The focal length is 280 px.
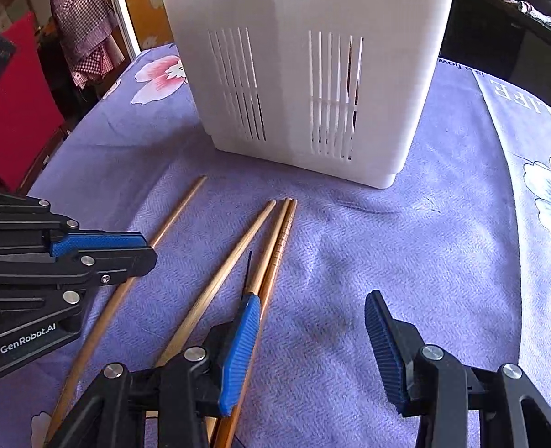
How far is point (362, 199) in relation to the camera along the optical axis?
0.162m

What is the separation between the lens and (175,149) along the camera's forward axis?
211 mm

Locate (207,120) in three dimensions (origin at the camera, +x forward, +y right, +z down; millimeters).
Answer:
(178, -47, -70)

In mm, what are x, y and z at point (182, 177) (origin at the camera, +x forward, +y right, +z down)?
(191, -67, -33)

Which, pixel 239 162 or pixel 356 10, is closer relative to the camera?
pixel 356 10

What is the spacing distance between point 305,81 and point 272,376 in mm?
140

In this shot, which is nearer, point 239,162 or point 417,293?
point 417,293

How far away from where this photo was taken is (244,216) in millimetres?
167

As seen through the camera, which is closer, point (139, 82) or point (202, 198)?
point (202, 198)

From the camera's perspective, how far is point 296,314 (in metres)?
0.132

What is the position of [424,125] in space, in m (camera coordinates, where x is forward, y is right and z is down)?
(0.199, 0.121, -0.083)

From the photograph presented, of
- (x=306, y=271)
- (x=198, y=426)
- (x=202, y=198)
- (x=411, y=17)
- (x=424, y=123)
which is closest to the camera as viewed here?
(x=198, y=426)

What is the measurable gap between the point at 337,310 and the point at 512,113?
0.290 metres

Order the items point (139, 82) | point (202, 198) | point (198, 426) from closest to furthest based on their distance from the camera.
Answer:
point (198, 426), point (202, 198), point (139, 82)

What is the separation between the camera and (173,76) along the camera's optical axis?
0.296 meters

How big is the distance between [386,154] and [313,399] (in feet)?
0.421

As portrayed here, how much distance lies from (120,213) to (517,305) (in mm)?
266

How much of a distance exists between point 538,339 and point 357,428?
0.119 metres

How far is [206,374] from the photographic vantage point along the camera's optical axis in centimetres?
7.5

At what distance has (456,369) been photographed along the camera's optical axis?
0.198 ft

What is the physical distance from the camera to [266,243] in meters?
0.153

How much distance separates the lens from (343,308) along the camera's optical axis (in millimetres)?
130

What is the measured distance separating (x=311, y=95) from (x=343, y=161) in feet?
0.152
